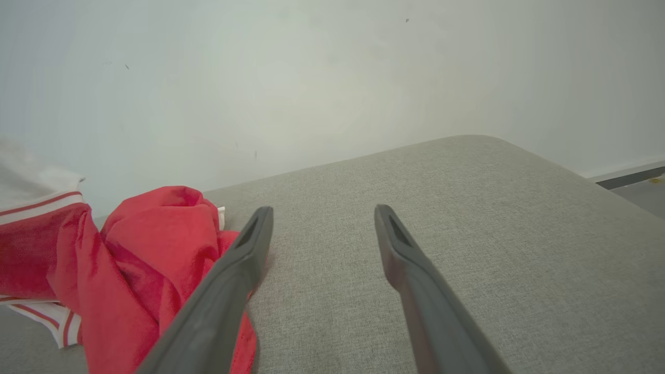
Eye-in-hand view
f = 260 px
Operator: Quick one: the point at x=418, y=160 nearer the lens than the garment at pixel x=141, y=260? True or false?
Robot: false
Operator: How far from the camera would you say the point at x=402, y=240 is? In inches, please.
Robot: ~3.6 in
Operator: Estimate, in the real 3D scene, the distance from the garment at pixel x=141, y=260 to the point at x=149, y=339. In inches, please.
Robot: ~2.7 in
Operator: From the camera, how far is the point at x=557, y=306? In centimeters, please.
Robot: ~17.4 cm
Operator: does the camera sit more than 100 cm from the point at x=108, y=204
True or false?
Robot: false
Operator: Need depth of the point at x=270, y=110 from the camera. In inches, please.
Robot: ~22.3 in
